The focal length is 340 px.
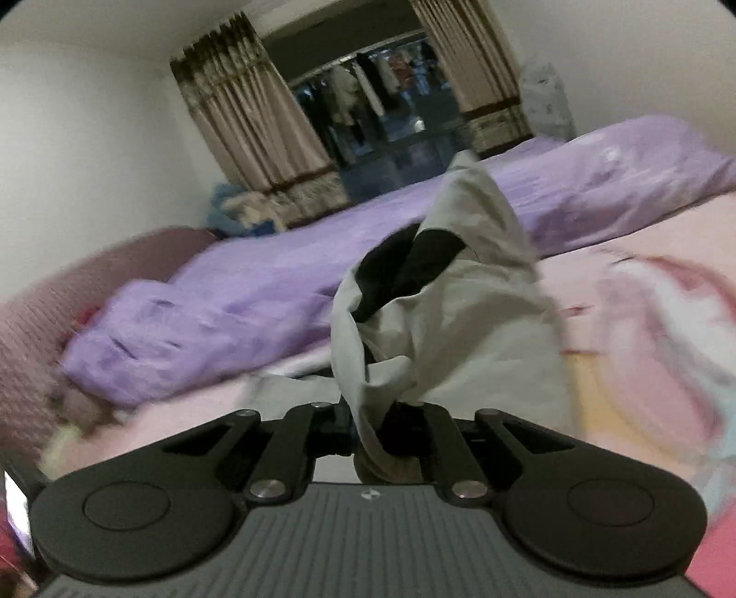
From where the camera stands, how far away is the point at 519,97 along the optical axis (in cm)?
203.4

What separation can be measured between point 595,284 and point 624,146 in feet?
1.661

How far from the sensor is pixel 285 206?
2323 millimetres

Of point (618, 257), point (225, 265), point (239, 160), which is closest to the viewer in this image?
point (618, 257)

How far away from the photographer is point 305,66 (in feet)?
7.994

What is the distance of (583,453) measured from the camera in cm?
5.9

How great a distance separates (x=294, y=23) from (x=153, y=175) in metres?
1.611

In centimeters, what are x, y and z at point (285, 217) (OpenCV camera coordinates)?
(-61.8, -62.7, 234.5)

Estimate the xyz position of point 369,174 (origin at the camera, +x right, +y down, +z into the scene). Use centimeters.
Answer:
(-2.8, -124.2, 310.8)

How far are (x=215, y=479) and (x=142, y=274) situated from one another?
1.755 meters

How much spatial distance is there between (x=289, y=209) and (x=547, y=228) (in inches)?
83.52

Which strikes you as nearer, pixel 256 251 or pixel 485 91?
pixel 256 251

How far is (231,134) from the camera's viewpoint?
7.424 feet

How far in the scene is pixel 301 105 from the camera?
8.846 feet

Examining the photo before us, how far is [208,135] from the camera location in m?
2.344

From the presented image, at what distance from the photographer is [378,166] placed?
307.0 centimetres

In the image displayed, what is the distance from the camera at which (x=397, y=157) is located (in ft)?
9.931

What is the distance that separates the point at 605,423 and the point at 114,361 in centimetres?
97.8

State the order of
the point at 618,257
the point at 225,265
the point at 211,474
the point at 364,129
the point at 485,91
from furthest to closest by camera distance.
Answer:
the point at 364,129
the point at 485,91
the point at 225,265
the point at 618,257
the point at 211,474

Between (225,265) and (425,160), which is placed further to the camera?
(425,160)

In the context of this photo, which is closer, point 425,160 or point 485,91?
point 485,91

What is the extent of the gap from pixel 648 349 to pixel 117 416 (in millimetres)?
992

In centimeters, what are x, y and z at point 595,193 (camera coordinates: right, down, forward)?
(36.1, -18.1, 45.0)
